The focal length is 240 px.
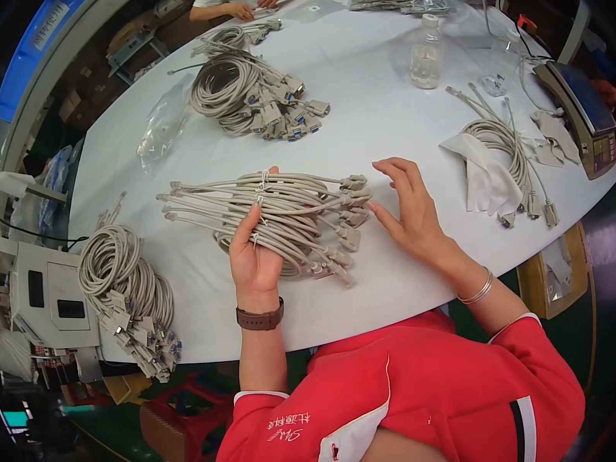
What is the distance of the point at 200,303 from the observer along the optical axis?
1.414ft

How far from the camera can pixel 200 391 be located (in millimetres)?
846

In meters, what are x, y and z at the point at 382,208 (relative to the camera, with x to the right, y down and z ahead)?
(0.102, -0.030, 0.311)

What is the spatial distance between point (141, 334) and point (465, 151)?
663mm

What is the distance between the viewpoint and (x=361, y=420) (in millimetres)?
146

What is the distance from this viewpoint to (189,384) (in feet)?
2.939

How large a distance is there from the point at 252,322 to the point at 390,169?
0.269 metres

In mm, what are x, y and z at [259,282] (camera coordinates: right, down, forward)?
(-60, 64, 287)

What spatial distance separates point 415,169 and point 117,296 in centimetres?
50.9

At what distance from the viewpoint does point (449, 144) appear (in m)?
0.346

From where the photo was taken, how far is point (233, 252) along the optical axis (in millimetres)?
274

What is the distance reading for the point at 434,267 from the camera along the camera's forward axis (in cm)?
29.2

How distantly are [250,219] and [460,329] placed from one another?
50.5 centimetres

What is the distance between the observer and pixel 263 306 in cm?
29.9

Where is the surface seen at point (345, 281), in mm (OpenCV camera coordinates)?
(54, 73, 339)

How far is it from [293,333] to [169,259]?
1.044 feet

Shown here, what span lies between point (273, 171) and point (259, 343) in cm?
23.5

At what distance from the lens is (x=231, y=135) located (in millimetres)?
481
